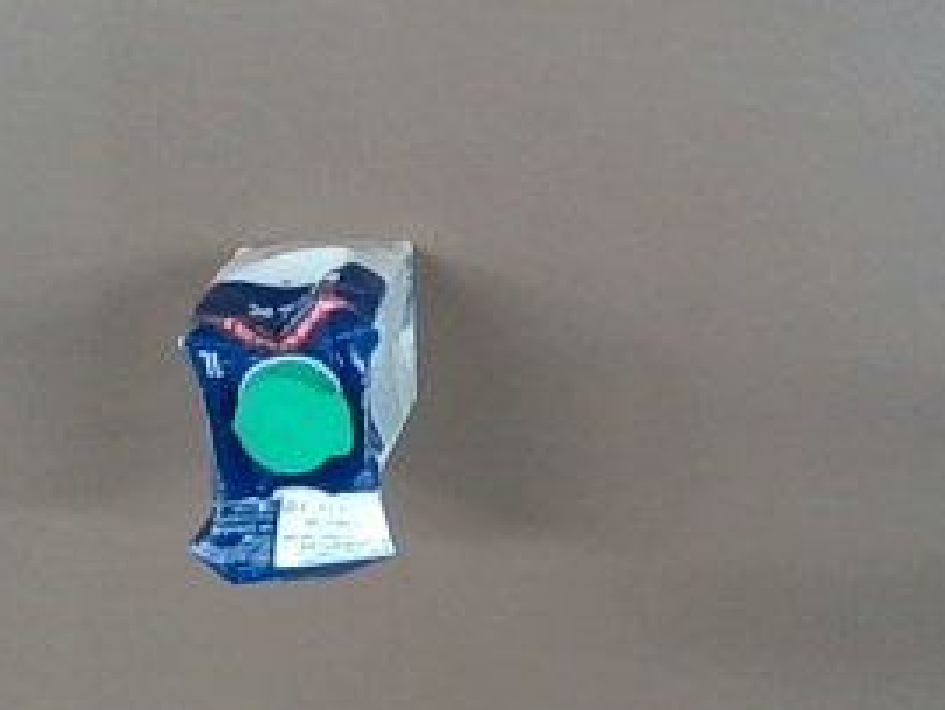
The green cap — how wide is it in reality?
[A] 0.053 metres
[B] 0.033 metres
B
